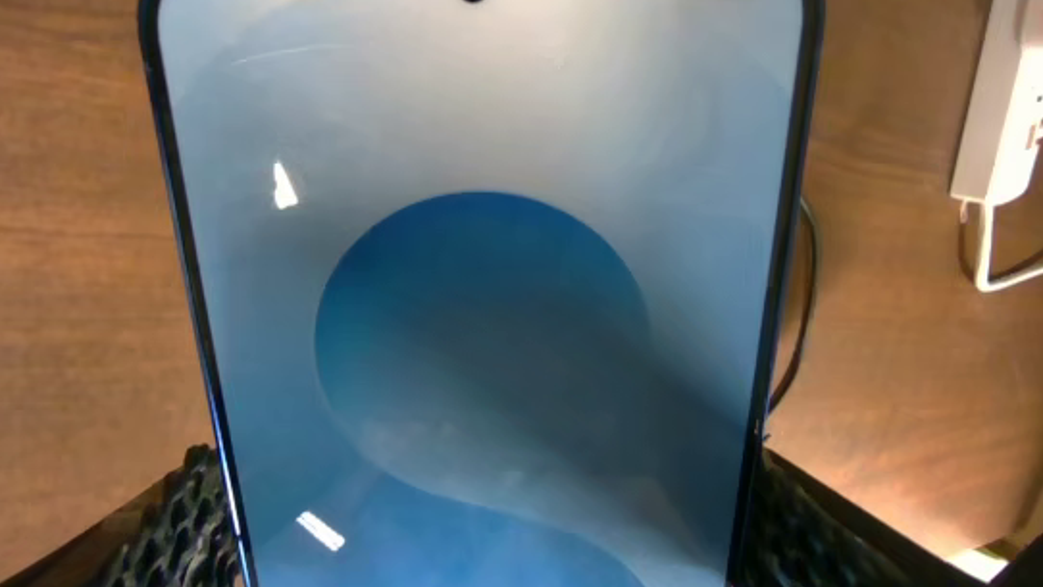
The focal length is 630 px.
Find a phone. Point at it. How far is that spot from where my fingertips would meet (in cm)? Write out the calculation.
Where the fingertips would meet: at (487, 485), depth ≈ 9.5 cm
Phone: at (482, 118), depth ≈ 7.4 cm
Forward = object depth − fingertip depth = 7.4 − 9.5 = -2.1 cm
Right of the fingertips ≈ 0.0 cm
Down from the fingertips ≈ -5.1 cm
Total distance = √(forward² + right² + down²) = √((-2.1)² + 0.0² + (-5.1)²) = 5.5 cm
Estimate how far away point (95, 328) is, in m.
0.215
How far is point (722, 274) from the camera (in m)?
0.079
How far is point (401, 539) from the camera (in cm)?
9.2
